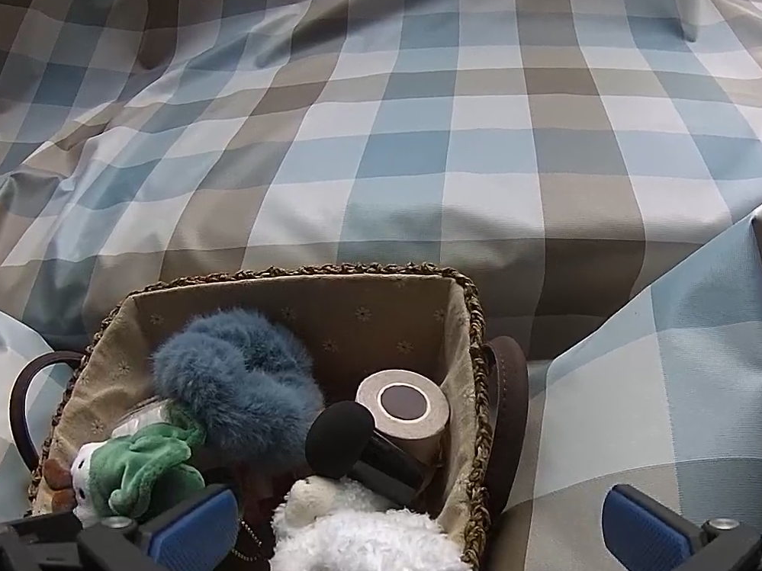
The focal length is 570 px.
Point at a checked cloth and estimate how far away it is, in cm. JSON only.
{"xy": [737, 235], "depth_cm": 24.3}
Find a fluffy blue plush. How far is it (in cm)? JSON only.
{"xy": [242, 373], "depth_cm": 26.3}
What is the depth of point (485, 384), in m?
0.264
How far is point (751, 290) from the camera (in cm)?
22.7
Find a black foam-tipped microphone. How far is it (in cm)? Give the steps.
Position in the image: (343, 441)
Opposite edges: (311, 428), (424, 472)
Size in pixels = sqrt((424 - 311)^2 + (472 - 428)^2) = 121 px
Physical size: about 5.6 cm
Distance from the camera = focal length * physical size / size in pixels = 570 * 5.6 / 121 = 26.4 cm
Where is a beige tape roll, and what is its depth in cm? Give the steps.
Position in the image: (407, 403)
Opposite edges: (368, 377), (442, 434)
Size in pixels = sqrt((442 - 368)^2 + (434 - 377)^2) = 93 px
Physical size: about 4.9 cm
Distance from the camera = focal length * physical size / size in pixels = 570 * 4.9 / 93 = 30.0 cm
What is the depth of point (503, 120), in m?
0.413
